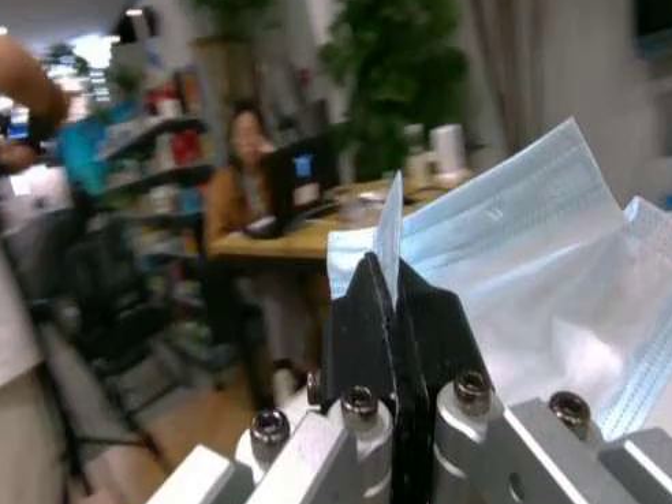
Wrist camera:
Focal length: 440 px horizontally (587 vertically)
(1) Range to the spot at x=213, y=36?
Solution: 12.4 feet
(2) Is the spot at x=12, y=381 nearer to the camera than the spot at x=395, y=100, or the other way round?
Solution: The spot at x=12, y=381
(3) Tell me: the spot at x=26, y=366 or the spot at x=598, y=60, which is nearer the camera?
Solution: The spot at x=26, y=366
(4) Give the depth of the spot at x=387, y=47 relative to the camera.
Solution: 9.0 feet
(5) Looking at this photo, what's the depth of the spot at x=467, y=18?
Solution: 9.0 feet
